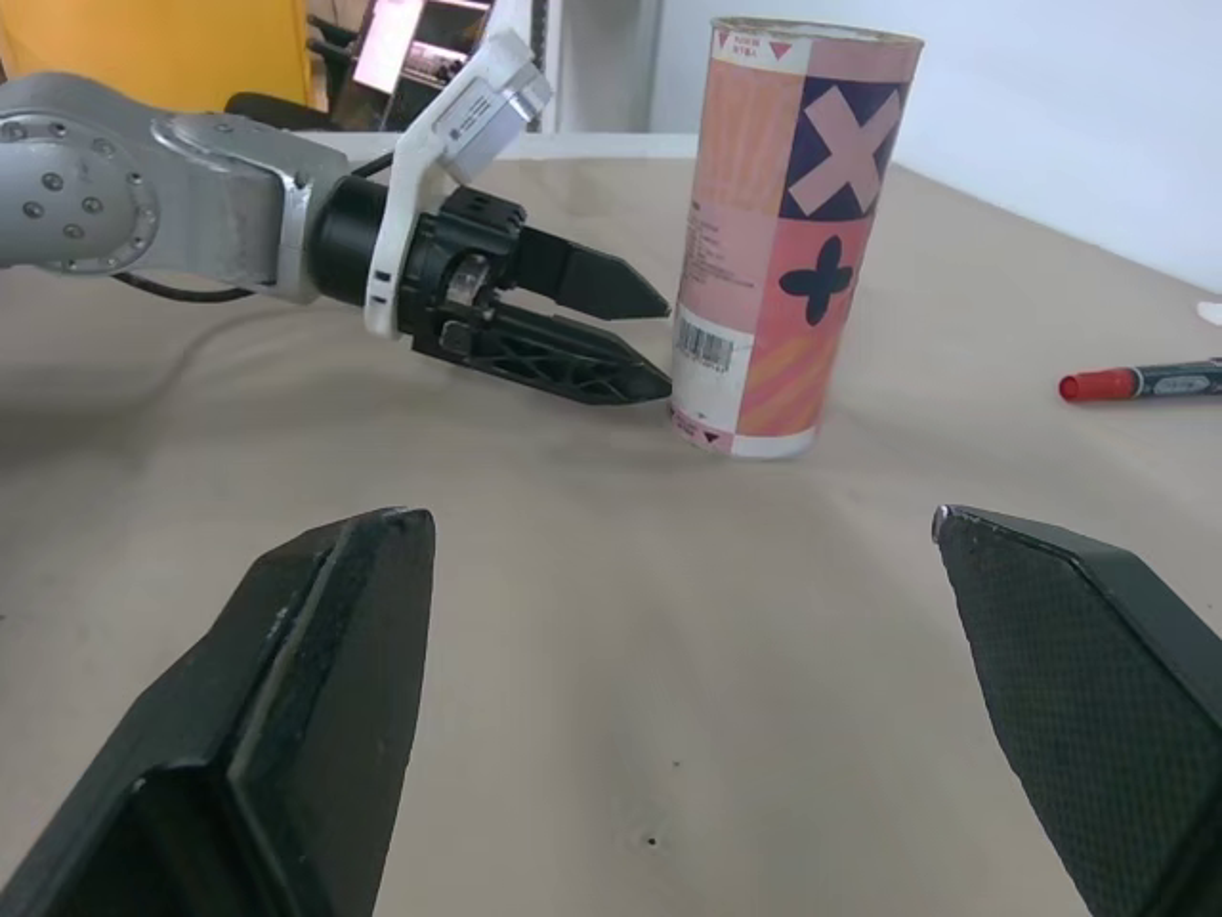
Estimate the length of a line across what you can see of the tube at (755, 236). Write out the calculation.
Real span ≈ 6.2 cm
Edges: (687, 228), (865, 251)
Span in the image = √((865 - 687)² + (251 - 228)²) = 179 px
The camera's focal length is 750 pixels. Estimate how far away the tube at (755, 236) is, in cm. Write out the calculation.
Depth = focal length × real span / span in the image = 750 × 6.2 / 179 = 26.0 cm
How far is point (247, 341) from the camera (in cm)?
34.9
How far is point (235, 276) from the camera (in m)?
0.280
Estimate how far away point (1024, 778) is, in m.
0.083
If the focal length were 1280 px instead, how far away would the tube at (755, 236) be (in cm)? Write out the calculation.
Depth = focal length × real span / span in the image = 1280 × 6.2 / 179 = 44.3 cm
